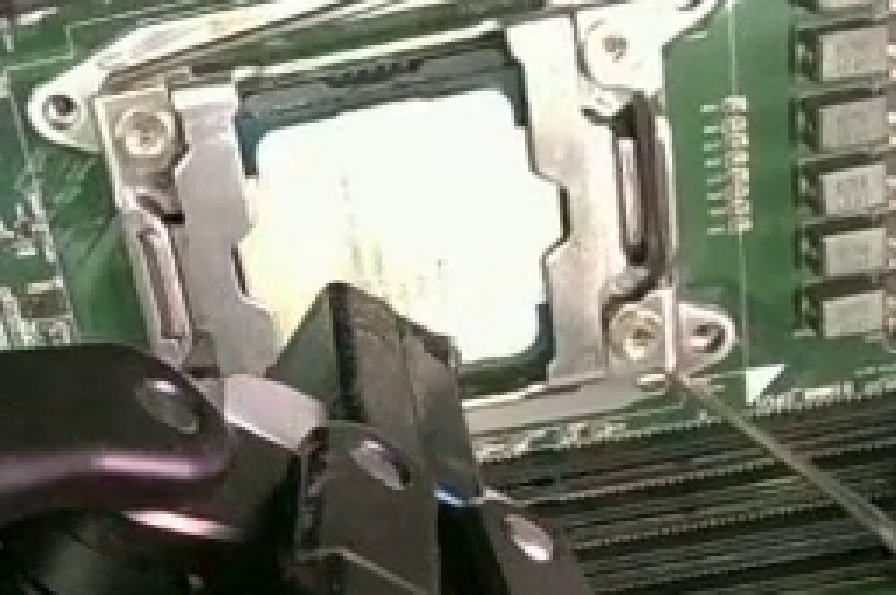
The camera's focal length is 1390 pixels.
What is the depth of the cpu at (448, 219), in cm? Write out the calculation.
Physical span ≈ 4.9 cm
Edge pixels: (248, 197), (561, 232)
Span in the image = √((561 − 248)² + (232 − 197)²) = 315 px
Depth = focal length × physical span / span in the image = 1390 × 4.9 / 315 = 21.6 cm
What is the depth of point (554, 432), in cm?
23.7
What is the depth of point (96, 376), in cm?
11.1
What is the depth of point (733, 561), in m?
0.25
